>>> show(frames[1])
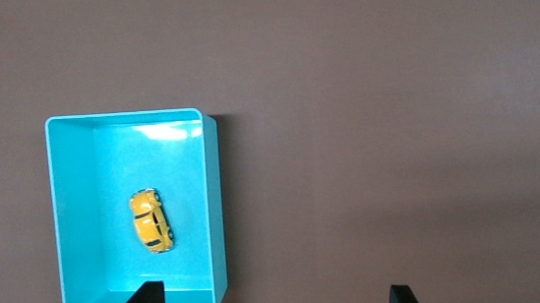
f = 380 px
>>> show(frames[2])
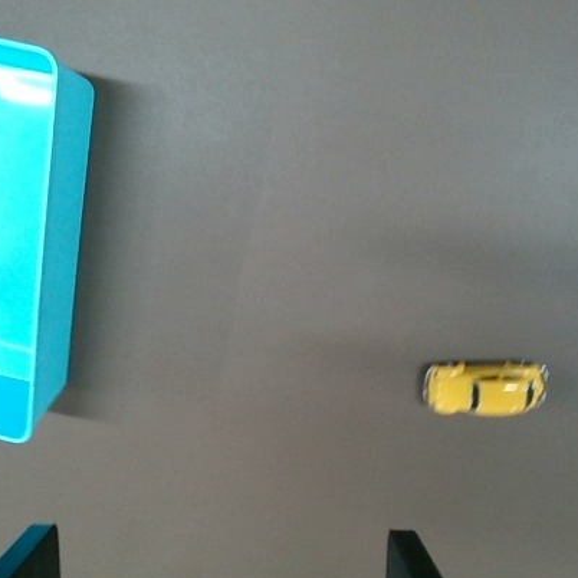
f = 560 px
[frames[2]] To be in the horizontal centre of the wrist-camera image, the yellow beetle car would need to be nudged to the left.
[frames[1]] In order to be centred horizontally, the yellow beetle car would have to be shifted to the right.
